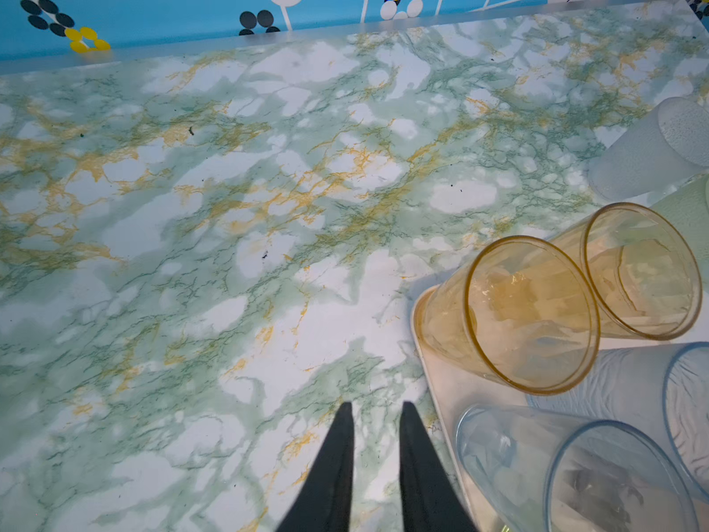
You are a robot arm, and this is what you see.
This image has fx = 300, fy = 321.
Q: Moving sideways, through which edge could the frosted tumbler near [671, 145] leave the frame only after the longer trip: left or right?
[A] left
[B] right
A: A
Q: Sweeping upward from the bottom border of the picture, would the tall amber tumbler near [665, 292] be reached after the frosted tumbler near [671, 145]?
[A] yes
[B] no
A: B
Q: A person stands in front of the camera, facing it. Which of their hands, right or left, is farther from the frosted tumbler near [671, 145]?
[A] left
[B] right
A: B
